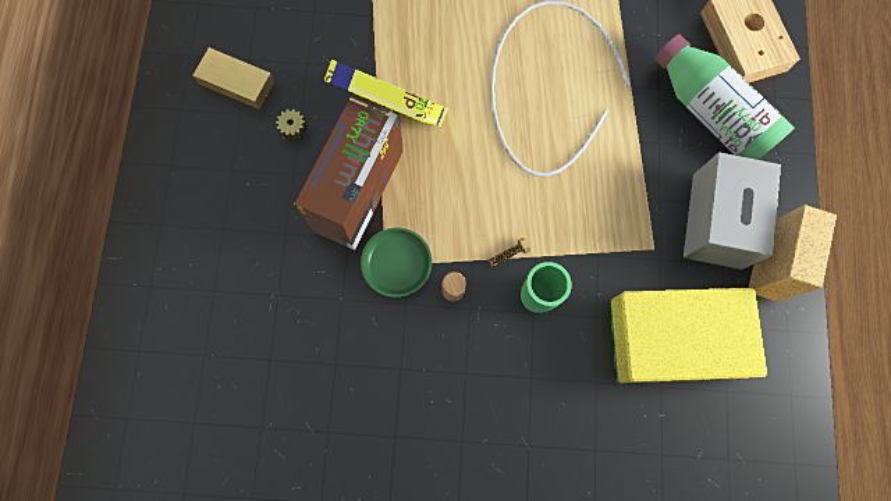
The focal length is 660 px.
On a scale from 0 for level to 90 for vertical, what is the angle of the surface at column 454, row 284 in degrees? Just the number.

1

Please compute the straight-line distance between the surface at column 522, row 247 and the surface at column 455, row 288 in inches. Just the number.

3

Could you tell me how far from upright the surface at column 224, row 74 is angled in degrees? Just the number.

90

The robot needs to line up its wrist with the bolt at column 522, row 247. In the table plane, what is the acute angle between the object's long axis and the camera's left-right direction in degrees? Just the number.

28

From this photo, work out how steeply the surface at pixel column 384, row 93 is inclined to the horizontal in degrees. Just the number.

24

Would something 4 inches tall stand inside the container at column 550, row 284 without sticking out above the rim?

nope

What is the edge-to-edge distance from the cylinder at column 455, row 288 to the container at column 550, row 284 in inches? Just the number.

2

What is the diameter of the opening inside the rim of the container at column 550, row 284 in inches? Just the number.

1

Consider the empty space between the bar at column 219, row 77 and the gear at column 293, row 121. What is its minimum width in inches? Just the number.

1

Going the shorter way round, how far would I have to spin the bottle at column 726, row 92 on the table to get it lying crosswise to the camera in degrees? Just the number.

49

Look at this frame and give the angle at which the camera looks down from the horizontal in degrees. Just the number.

77

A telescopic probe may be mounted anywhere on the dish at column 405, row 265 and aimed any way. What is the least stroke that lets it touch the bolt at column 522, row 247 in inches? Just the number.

2

